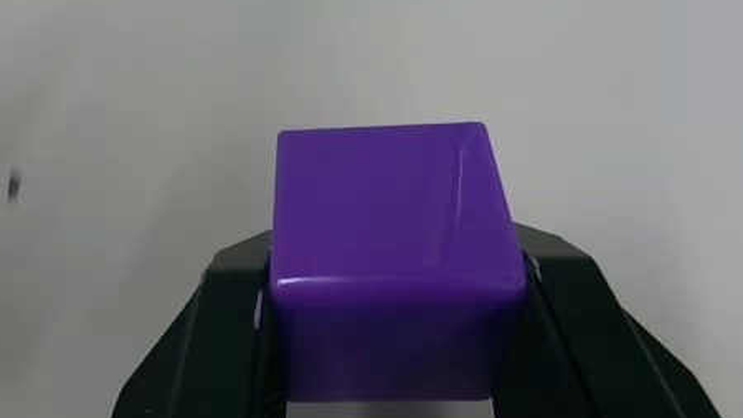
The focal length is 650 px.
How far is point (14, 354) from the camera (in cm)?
11.7
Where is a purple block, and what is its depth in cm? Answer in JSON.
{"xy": [395, 253], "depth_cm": 7.3}
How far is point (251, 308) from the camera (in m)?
0.068
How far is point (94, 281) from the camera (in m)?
0.128
